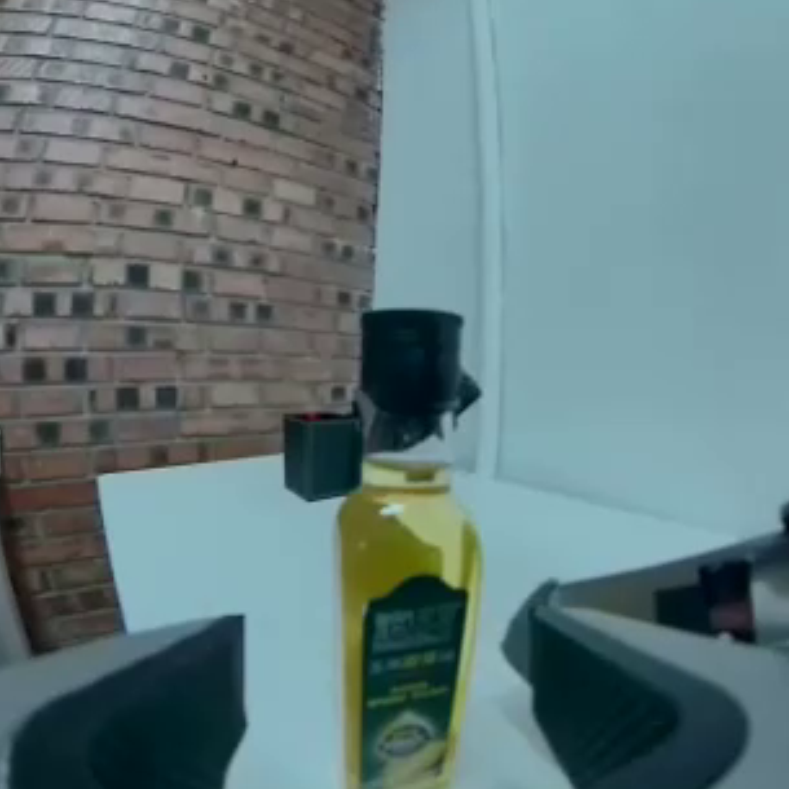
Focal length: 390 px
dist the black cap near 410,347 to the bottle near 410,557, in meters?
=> 0.060
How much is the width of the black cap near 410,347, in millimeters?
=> 28
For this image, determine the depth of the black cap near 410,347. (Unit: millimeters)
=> 109
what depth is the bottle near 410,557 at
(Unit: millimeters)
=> 109
